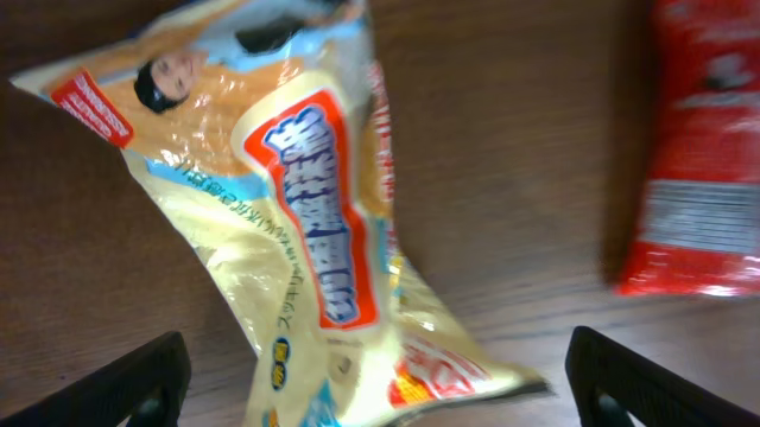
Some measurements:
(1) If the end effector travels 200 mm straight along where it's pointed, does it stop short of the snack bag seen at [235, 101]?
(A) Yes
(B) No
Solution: B
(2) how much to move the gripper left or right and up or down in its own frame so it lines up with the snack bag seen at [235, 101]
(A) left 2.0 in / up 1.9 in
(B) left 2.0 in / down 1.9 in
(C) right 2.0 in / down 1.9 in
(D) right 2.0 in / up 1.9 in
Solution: A
